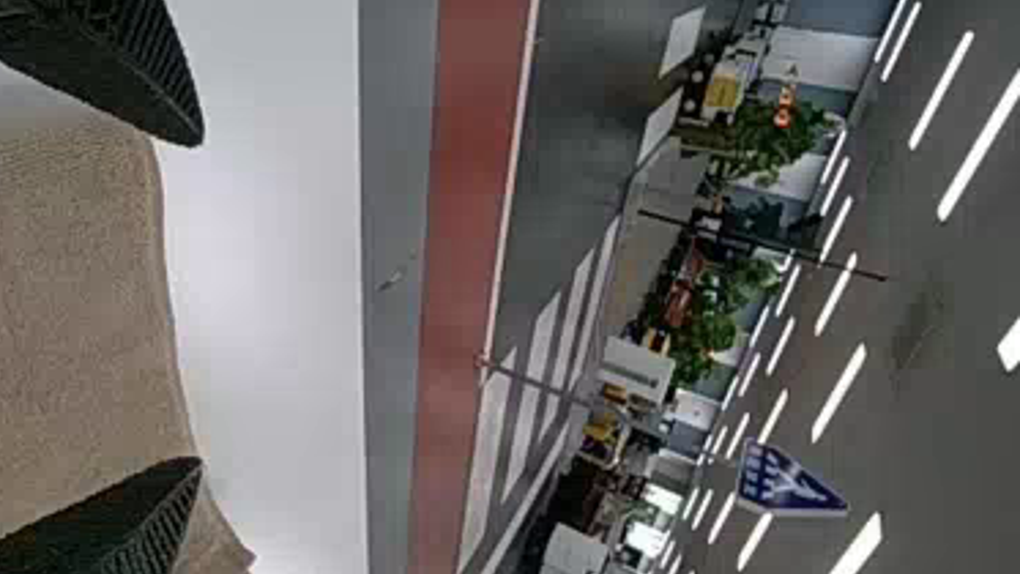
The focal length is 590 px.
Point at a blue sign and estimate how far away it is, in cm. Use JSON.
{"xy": [788, 490], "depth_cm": 287.1}
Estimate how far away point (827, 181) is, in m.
11.648
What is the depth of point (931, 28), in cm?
819.0
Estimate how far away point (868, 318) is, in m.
6.152
